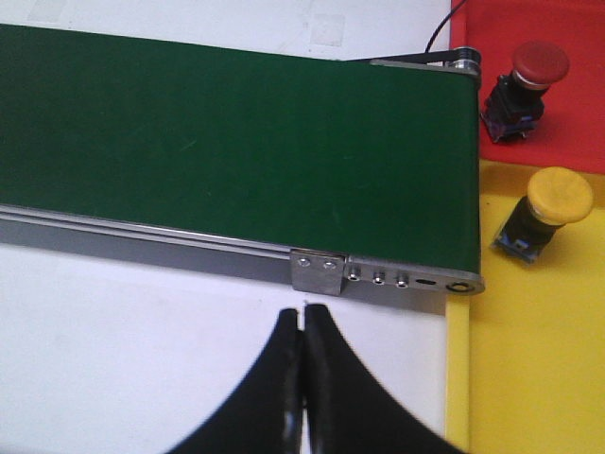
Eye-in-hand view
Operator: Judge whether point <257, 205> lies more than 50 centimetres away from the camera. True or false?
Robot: false
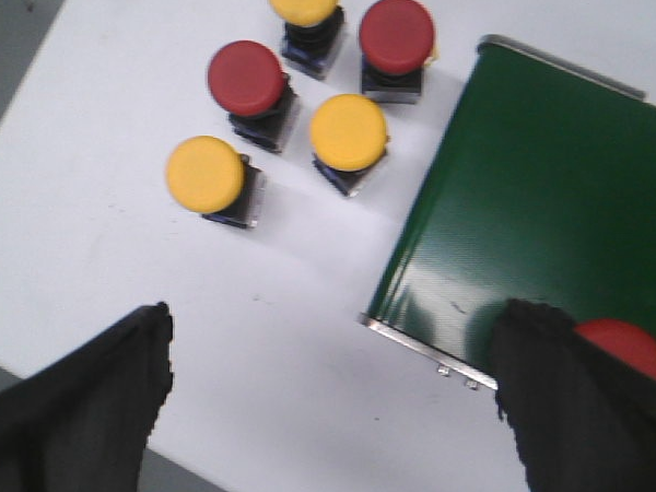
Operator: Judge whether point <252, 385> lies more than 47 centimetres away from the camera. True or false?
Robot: false
